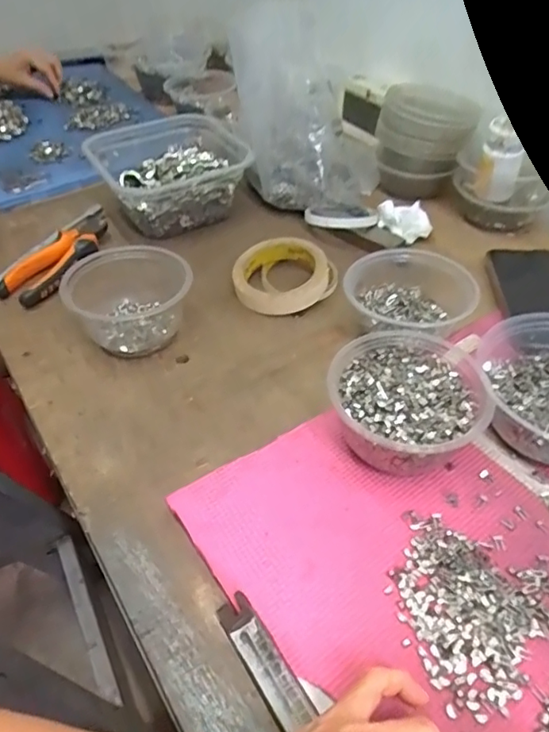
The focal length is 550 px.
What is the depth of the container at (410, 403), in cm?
42.7
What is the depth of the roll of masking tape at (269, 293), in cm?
58.9
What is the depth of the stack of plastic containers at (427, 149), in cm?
70.0
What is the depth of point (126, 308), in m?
0.502
